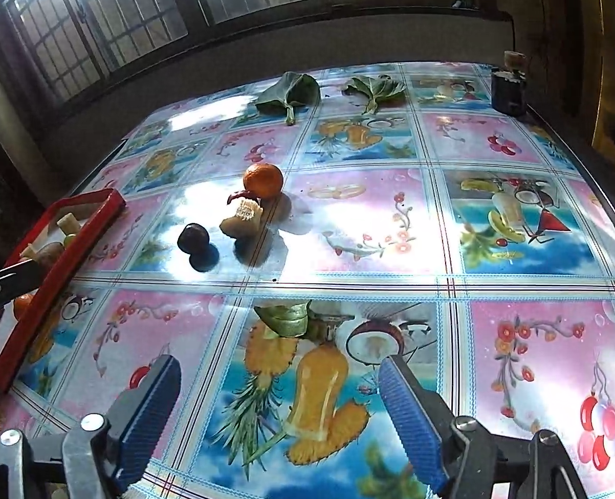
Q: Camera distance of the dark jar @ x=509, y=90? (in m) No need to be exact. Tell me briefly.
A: About 0.32 m from the camera.
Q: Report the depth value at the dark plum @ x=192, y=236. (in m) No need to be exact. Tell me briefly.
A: 0.25 m from the camera.
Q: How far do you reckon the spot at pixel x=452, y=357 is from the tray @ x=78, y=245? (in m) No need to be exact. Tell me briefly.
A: Looks like 0.38 m.
